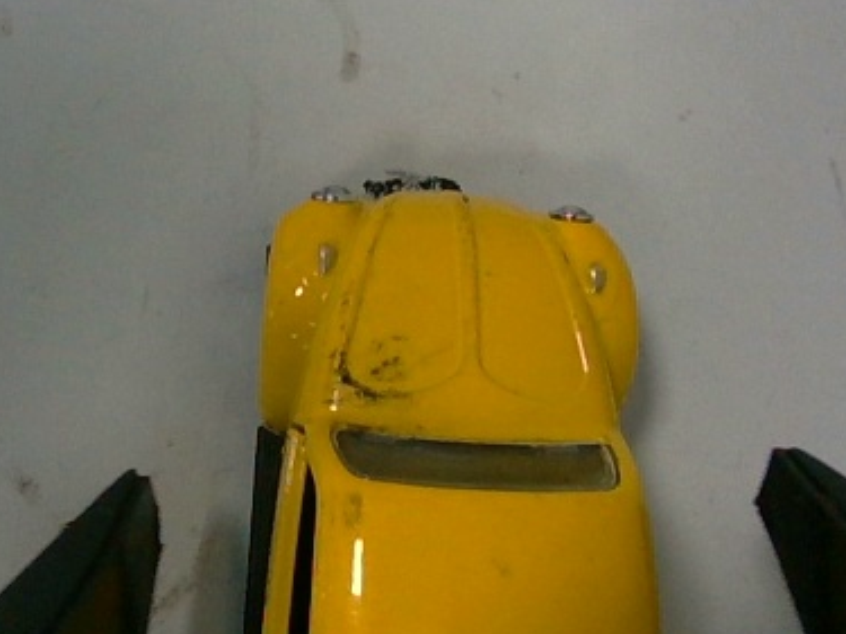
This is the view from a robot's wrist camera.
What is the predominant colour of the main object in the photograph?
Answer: The main object is predominantly yellow.
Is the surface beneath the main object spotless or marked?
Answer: The surface is marked with several smudges and stains.
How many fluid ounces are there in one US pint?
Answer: There are 16 US fluid ounces in one US pint.
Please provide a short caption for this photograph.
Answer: Toy car seen from above
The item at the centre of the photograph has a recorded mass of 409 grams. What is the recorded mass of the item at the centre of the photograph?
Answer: 409 grams
